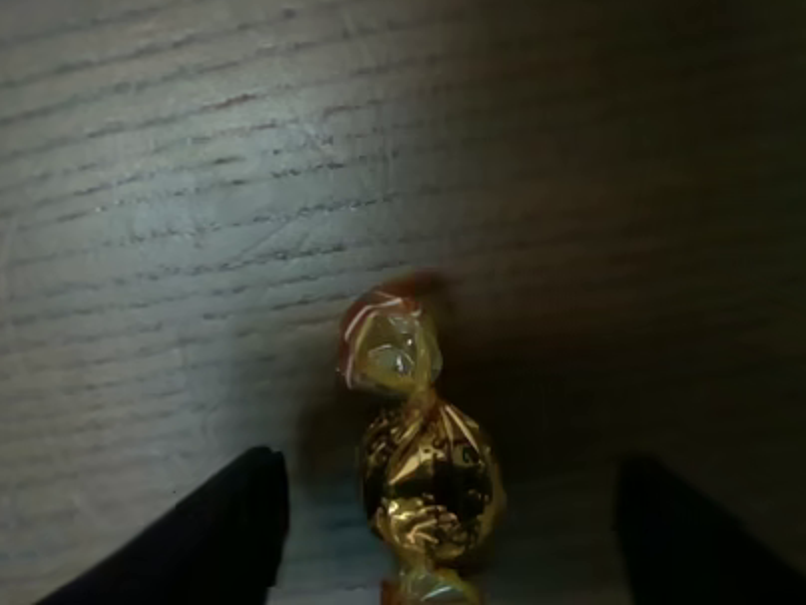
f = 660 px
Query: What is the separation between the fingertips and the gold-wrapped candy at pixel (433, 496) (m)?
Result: 0.01
